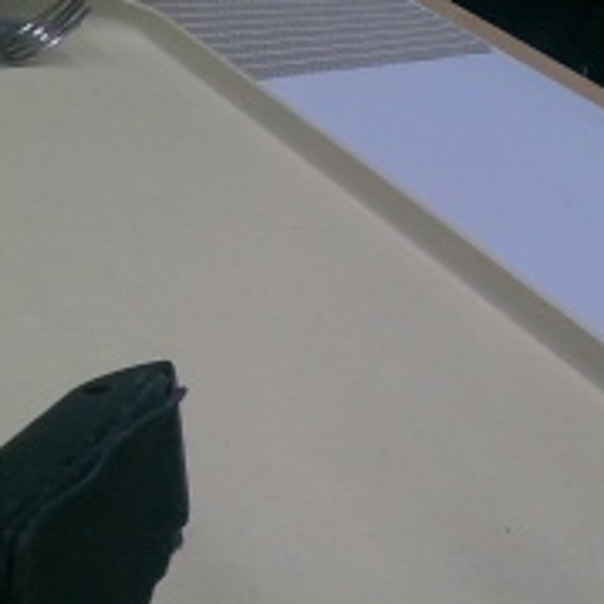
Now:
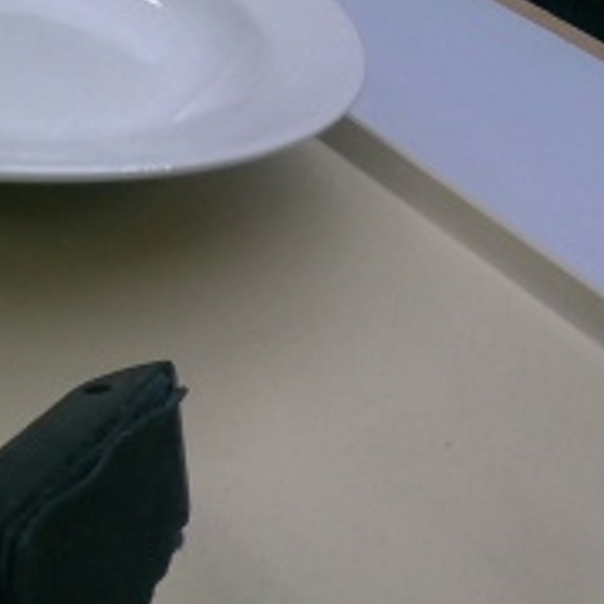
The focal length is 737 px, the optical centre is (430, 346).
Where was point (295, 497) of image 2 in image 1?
[358, 583]
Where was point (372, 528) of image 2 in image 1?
out of view
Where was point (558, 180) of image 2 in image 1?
out of view
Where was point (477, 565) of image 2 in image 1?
out of view
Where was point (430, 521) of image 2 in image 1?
out of view
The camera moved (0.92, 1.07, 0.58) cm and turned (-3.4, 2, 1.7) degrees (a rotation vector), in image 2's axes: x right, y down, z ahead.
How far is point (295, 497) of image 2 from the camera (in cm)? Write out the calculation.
Same point in image 1: (358, 583)
Lens distortion: small
Corrected for the turn = (358, 583) rotated by (3.4, -2, -1.7) degrees = (340, 539)
Parallax in x = 340 − 295 = 45 px
Pixels from centre = 340 − 430 = -90 px
Depth = (focal length × move right − pixels from centre × move ahead) ÷ parallax = (737 × 0.92 − (-90) × 0.58) ÷ 45 = (678.04 − (-52.2)) ÷ 45 = 730.24 ÷ 45 = 16.2 cm
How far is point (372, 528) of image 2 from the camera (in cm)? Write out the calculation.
Same point in image 1: out of view, so can't triangulate
Estimated depth ≈ 16.3 cm
